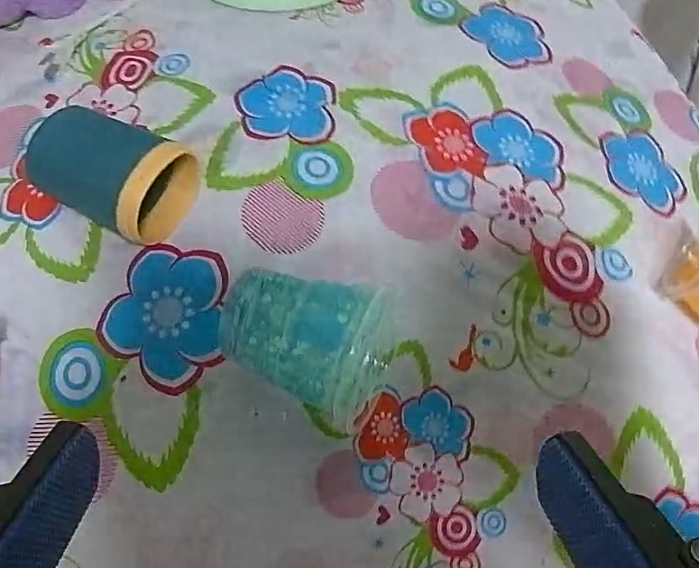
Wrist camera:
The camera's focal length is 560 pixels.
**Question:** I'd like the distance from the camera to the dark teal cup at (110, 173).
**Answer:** About 297 millimetres

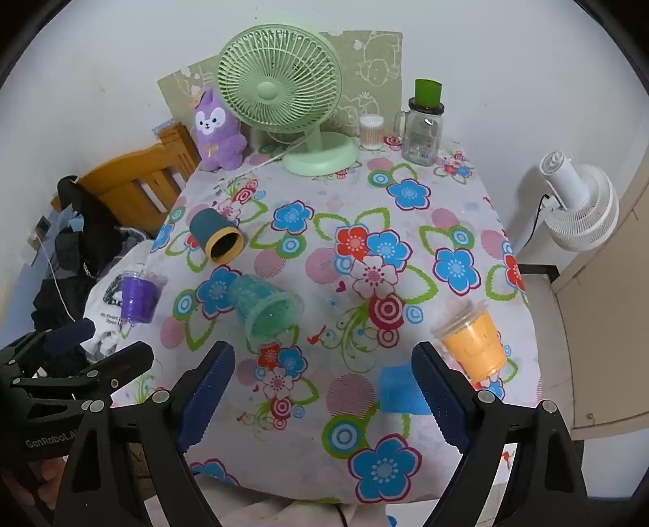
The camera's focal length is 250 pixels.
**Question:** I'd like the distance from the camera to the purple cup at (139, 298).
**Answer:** About 334 millimetres

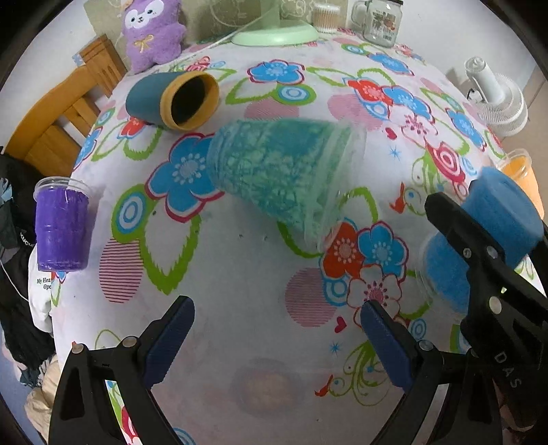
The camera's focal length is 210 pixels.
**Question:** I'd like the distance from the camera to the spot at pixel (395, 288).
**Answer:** About 127 millimetres

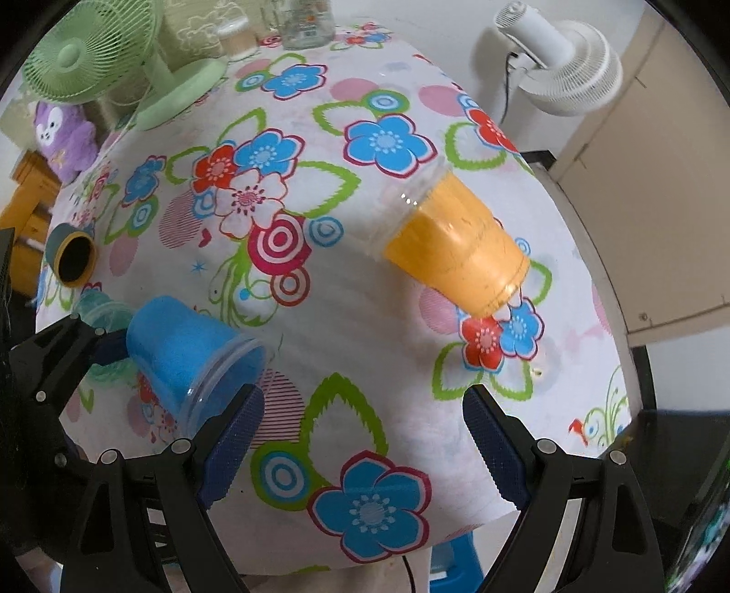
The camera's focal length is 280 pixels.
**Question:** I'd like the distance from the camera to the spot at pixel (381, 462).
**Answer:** About 168 millimetres

